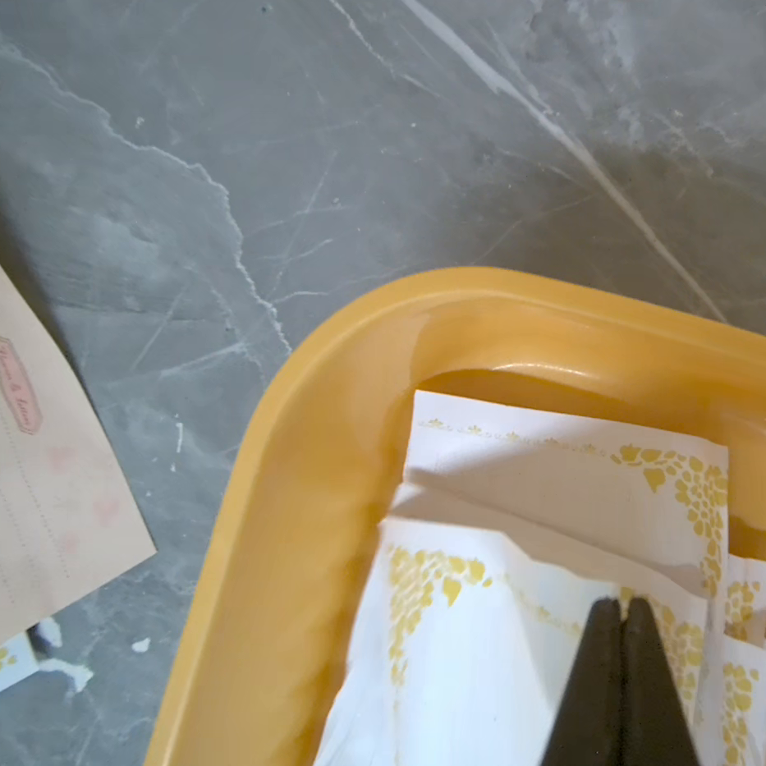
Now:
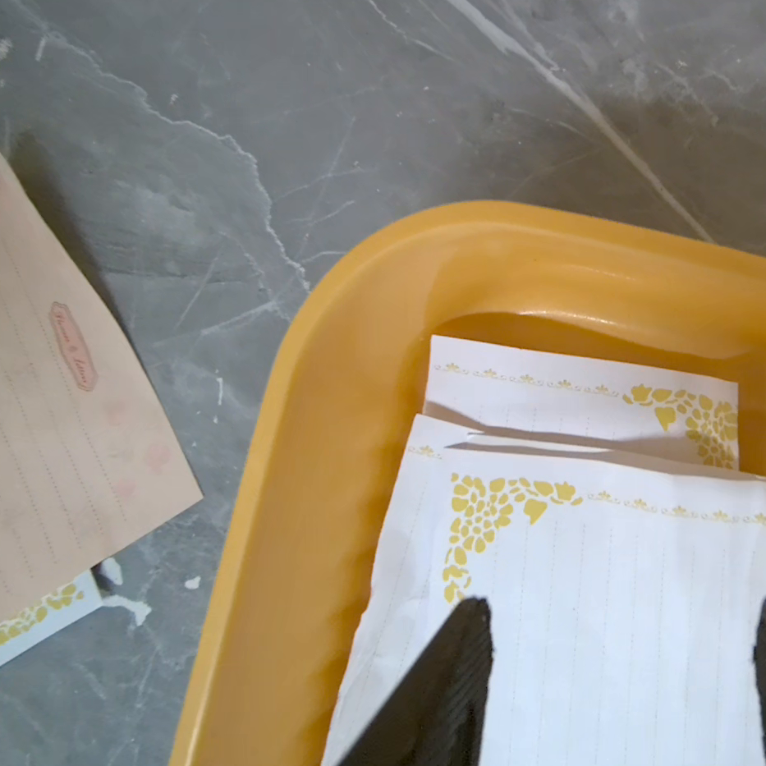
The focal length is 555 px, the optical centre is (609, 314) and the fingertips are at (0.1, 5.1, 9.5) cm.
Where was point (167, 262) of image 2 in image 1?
[125, 297]
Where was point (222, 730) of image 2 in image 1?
out of view
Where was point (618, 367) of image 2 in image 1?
[606, 426]
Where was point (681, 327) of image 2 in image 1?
[672, 389]
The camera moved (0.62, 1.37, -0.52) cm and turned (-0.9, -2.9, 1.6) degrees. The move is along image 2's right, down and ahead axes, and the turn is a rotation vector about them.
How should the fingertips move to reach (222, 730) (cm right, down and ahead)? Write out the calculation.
Match in image 1: out of view, so can't triangulate
Depth by eye: about 11.3 cm
Right of the camera: about -7.9 cm
Down from the camera: about 7.9 cm
Offset = (right, down, depth) - fingertips = (-7.9, 7.9, 11.3) - (0.1, 5.1, 9.5) = (-8.0, 2.8, 1.8) cm
Between the fingers? no
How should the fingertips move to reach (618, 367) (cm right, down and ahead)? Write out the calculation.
Match in image 1: (606, 426)
Lens distortion: small
Without the rotation = (606, 426) rotated by (0.9, 2.9, -1.6) degrees = (637, 417)
Shift in y = 417 - 367 = 50 px
Pixels from centre = 417 - 314 = 103 px
Depth = (focal length * move down - pixels from centre * move ahead) / shift = (555 * 1.37 - 103 * (-0.52)) / 50 = (760.35 - (-53.56)) / 50 = 813.91 / 50 = 16.3 cm
Right of the camera: about 0.3 cm
Down from the camera: about 1.4 cm
Offset = (right, down, depth) - fingertips = (0.3, 1.4, 16.3) - (0.1, 5.1, 9.5) = (0.2, -3.7, 6.8) cm
Between the fingers? no
